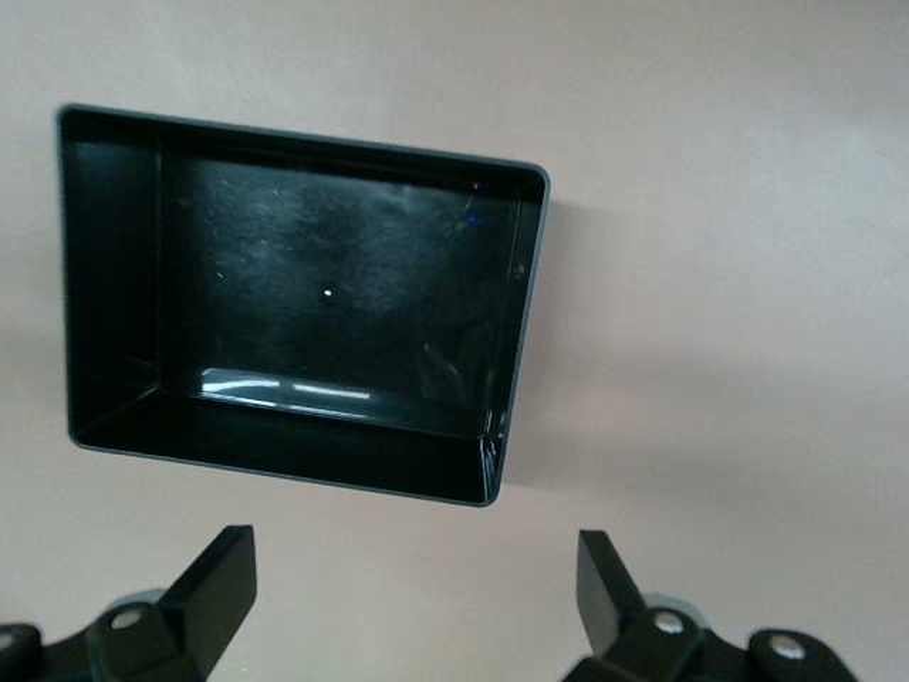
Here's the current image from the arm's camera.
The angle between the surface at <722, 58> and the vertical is 90 degrees.
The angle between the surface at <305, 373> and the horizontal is 1 degree.
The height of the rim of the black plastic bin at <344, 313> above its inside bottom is 0.093 m.
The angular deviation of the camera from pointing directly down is 13 degrees.
